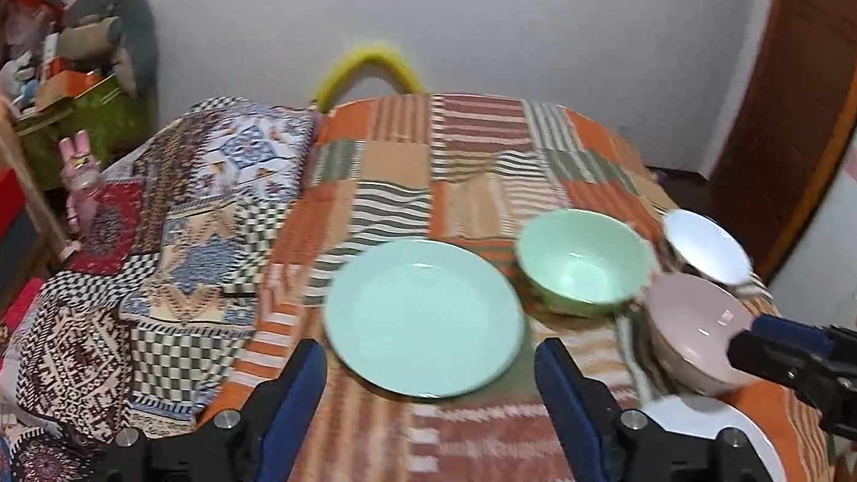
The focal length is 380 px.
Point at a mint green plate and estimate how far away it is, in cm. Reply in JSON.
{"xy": [426, 320], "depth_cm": 35.6}
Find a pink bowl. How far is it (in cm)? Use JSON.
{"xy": [693, 317], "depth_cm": 33.4}
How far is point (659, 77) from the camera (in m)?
1.547
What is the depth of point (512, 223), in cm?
47.5
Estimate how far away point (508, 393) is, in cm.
29.5
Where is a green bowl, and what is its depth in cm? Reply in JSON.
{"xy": [585, 262], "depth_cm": 41.4}
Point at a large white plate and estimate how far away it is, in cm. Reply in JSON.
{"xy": [697, 416], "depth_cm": 24.7}
